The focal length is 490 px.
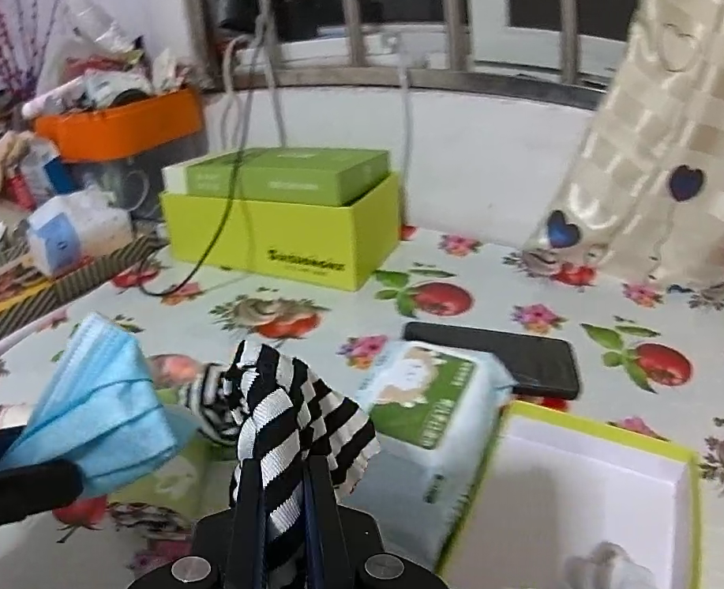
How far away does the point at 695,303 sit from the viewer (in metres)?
0.479

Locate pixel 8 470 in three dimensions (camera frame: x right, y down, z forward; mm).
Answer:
(-118, 58, 124)

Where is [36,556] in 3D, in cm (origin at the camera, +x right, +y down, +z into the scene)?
(-21.3, 17.4, 23.6)

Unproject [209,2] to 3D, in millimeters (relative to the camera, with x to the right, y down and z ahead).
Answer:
(-226, -492, 674)

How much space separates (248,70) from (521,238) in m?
0.471

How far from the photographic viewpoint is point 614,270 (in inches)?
21.18

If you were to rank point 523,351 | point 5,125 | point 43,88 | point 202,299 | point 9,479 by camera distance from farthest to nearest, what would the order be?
point 5,125 > point 43,88 > point 202,299 > point 523,351 > point 9,479

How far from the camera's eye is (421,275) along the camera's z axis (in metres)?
0.559

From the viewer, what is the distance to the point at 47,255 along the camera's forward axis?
553 mm

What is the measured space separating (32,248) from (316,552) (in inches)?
27.61

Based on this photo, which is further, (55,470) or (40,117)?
(40,117)

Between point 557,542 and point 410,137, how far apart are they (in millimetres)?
501

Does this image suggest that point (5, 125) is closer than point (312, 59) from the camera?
No

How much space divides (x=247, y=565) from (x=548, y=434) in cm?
29.8

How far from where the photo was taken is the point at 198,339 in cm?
45.5

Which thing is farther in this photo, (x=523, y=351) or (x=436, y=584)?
(x=523, y=351)

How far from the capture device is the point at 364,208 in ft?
1.681

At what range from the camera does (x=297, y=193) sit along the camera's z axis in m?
0.494

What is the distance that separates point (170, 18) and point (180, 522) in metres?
0.775

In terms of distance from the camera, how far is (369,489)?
0.242 m

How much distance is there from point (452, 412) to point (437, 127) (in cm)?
42.0

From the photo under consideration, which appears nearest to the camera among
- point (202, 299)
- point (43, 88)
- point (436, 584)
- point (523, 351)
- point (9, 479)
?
point (436, 584)

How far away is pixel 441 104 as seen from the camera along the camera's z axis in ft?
1.869
